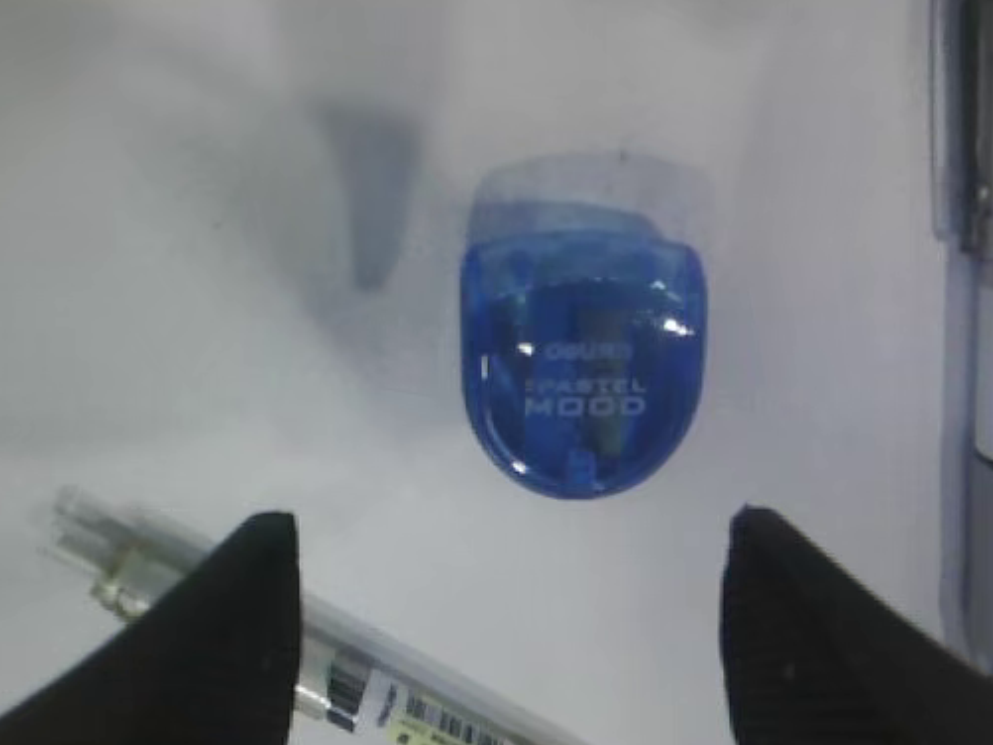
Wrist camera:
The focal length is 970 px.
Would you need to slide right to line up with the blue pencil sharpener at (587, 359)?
yes
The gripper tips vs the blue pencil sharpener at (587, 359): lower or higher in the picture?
lower
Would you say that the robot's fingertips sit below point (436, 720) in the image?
no
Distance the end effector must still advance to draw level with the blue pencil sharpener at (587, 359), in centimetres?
2.8
